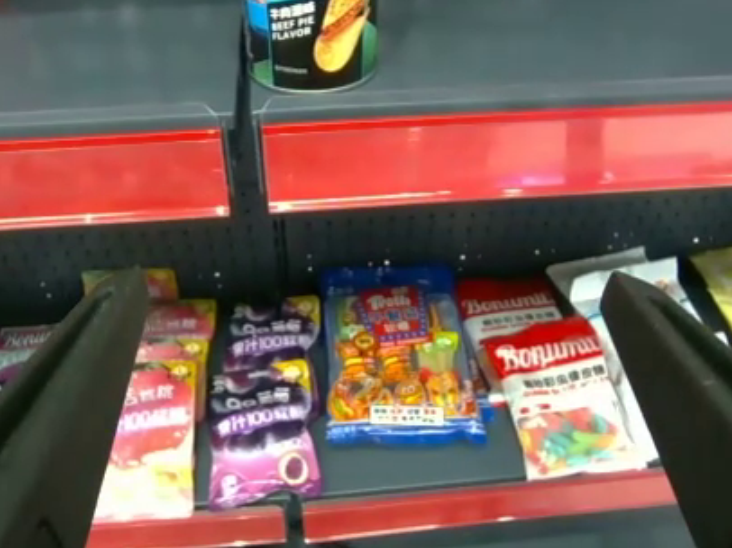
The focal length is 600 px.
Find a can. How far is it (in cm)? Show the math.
Position in the image: (312, 18)
Edge pixels: (246, 36), (375, 36)
Apparent size = 375 − 246 = 129 px
Real size ≈ 6.0 cm
Depth = focal length × real size / apparent size = 600 × 6.0 / 129 = 27.9 cm
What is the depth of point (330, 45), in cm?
26.4
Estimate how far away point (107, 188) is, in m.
0.272
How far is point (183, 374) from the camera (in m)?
0.622
